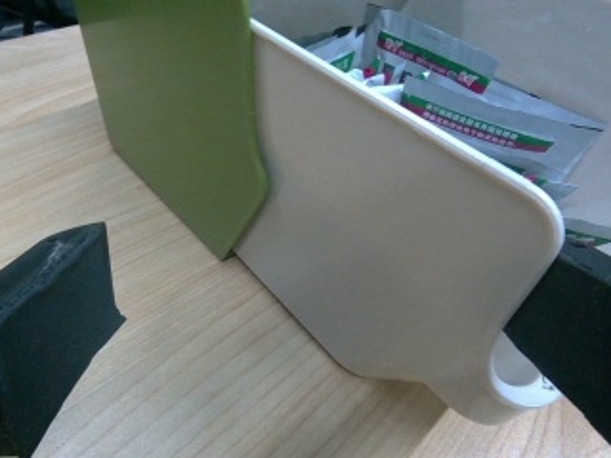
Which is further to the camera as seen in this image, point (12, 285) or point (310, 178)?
point (310, 178)

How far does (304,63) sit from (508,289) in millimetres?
64

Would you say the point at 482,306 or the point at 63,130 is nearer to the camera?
the point at 482,306

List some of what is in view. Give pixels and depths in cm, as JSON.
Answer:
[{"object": "green box", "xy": [178, 115], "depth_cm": 16.1}]

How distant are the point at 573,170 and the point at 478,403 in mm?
124

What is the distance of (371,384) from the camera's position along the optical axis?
167 millimetres

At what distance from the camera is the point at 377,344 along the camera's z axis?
13.5 cm

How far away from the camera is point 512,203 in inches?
2.95

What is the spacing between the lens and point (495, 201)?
77 millimetres

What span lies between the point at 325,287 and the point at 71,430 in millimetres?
104

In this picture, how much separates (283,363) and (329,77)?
4.64 inches

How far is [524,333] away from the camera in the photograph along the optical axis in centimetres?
8.4

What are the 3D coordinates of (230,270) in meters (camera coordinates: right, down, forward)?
(-0.037, 0.020, 0.197)

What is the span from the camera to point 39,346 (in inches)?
2.40

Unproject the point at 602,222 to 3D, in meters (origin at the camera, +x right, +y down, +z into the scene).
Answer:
(0.125, -0.003, 0.187)

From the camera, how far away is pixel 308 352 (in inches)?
6.82

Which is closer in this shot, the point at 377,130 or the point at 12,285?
the point at 12,285

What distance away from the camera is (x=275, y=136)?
12.0cm
